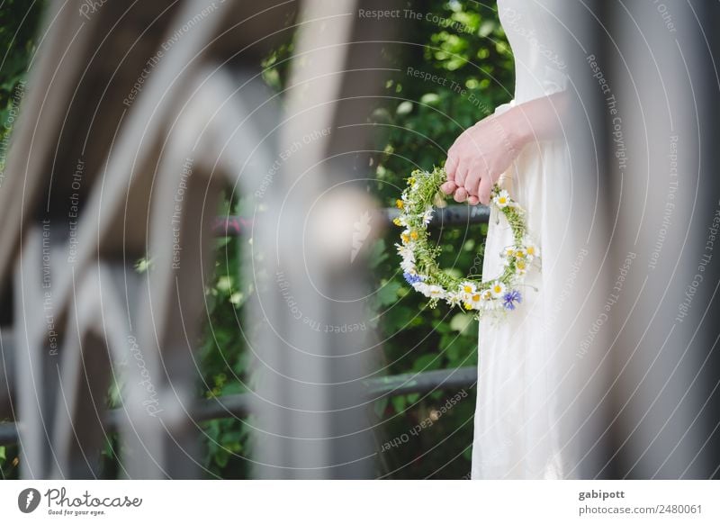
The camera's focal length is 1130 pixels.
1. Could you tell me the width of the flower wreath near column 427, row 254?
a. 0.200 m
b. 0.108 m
a
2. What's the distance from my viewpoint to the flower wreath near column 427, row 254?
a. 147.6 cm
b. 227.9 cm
a
